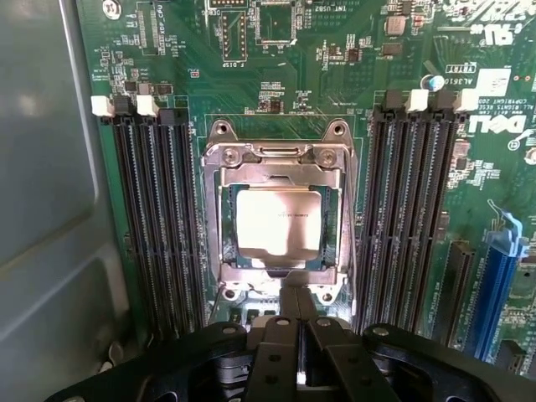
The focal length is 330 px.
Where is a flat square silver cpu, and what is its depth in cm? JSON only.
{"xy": [280, 219], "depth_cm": 16.5}
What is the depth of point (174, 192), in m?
0.171
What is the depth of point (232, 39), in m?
0.145
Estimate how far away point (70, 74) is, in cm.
14.7
